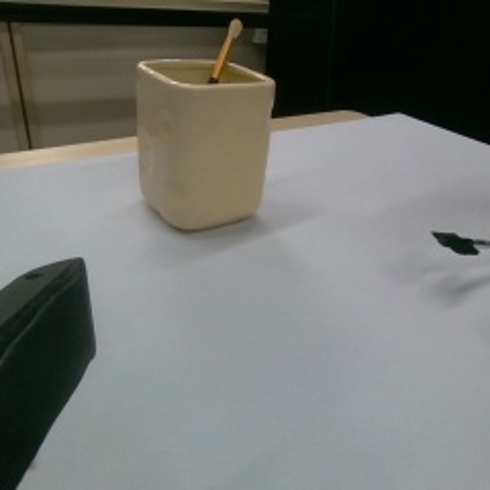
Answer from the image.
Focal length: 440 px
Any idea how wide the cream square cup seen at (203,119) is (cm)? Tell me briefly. Measured across, the cream square cup seen at (203,119) comes to 9.8 cm.
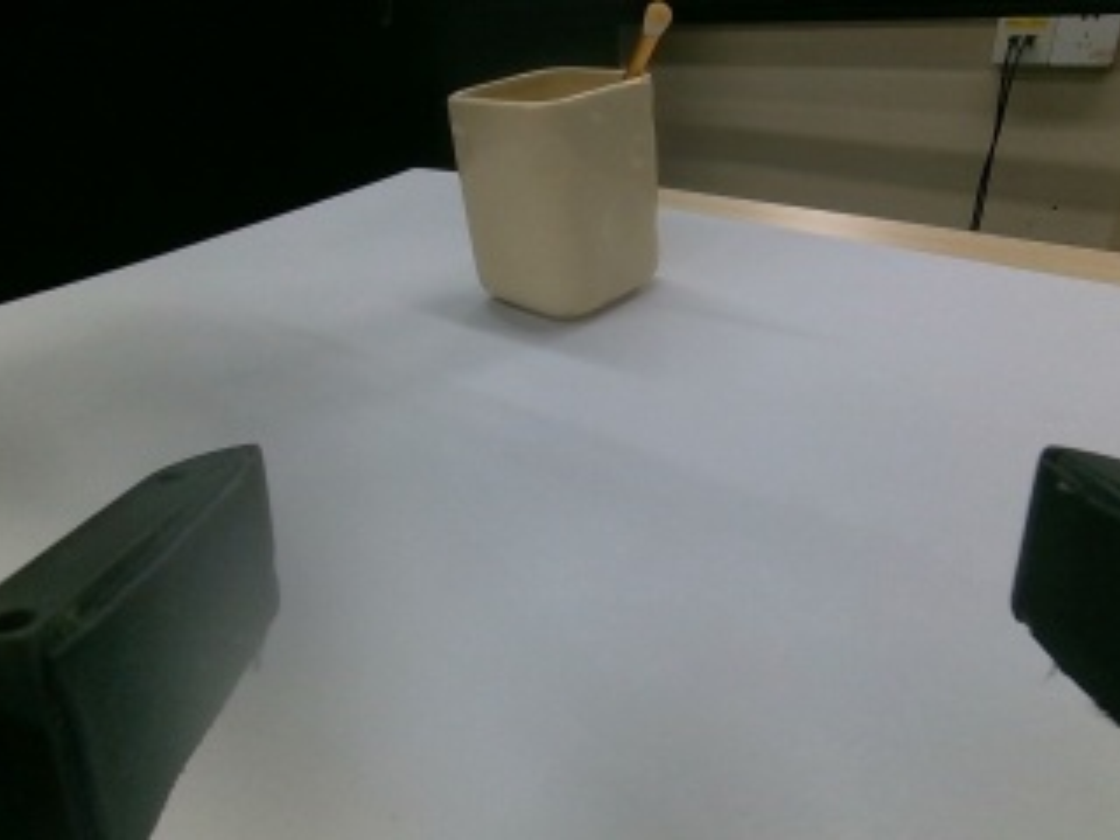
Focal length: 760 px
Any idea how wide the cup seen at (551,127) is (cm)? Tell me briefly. Measured across, the cup seen at (551,127) comes to 9.8 cm.
